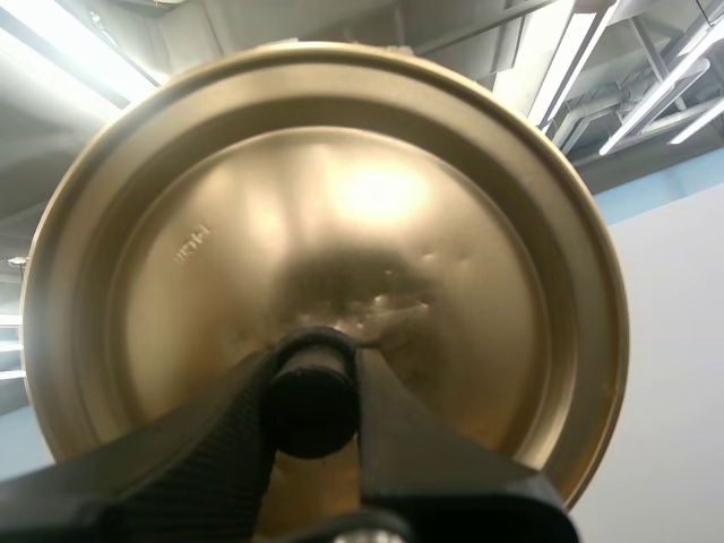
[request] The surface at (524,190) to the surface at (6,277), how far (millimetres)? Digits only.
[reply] 3603
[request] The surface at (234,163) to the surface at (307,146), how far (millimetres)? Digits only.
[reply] 23
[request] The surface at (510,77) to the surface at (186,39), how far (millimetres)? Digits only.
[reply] 2117
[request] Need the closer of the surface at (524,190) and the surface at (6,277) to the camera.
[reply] surface at (524,190)
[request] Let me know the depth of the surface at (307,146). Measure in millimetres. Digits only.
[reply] 131
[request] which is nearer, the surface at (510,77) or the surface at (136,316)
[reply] surface at (136,316)
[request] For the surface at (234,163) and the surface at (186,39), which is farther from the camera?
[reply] surface at (186,39)
